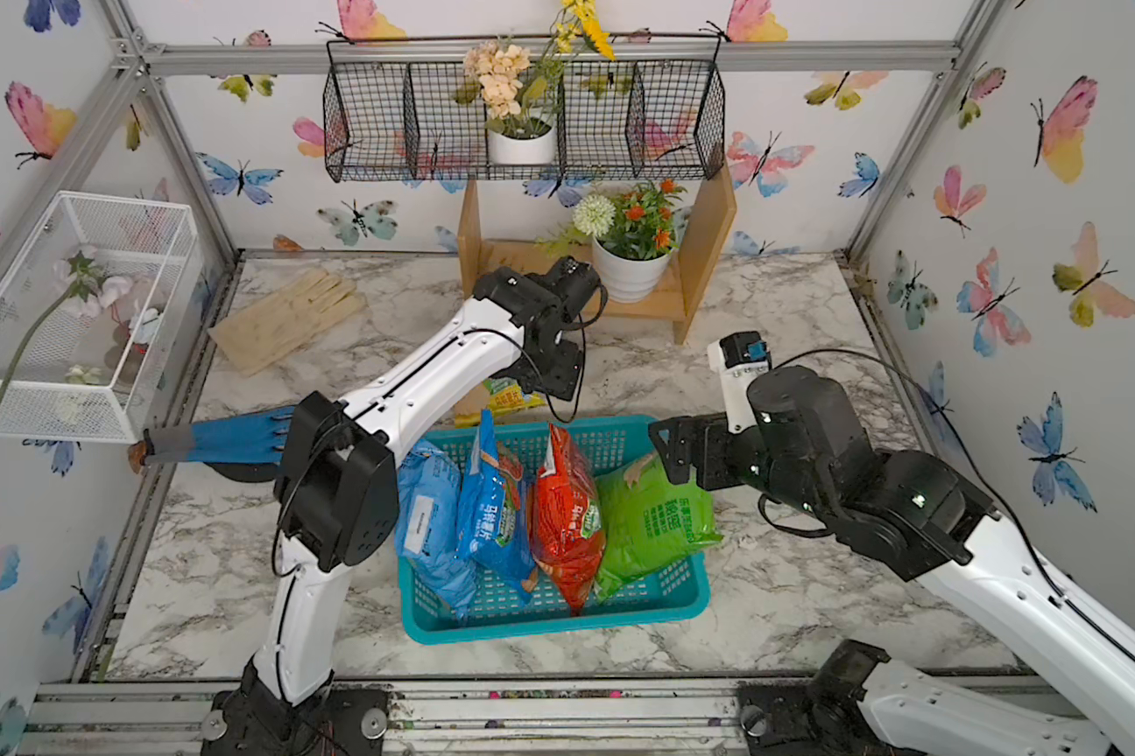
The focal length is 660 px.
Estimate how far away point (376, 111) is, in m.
1.00
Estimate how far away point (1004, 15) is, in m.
0.89
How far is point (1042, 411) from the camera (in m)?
0.83
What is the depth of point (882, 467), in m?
0.51
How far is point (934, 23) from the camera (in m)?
0.94
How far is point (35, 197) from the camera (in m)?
0.75
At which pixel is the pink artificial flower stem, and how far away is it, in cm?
(88, 288), 76.1 cm
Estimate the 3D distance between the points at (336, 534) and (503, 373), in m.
0.32
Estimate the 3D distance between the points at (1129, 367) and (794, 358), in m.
0.35
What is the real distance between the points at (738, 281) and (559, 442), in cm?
59.4
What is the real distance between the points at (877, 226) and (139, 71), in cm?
123.4
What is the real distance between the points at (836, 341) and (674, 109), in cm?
48.0
